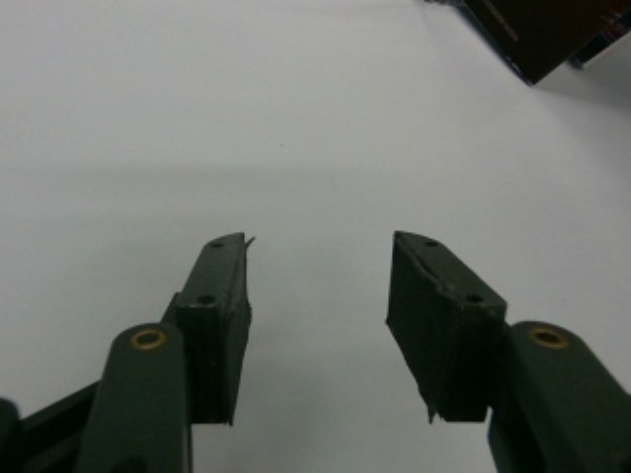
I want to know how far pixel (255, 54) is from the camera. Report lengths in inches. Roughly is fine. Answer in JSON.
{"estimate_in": 8}
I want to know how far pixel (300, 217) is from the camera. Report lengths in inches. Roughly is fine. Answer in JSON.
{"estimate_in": 6}
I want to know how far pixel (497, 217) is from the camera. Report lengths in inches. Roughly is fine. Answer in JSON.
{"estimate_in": 7}
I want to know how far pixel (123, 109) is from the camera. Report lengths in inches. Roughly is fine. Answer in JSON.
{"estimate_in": 6}
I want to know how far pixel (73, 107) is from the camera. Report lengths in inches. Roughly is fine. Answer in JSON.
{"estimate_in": 6}
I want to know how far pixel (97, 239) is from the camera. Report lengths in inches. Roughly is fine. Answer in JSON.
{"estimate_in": 5}
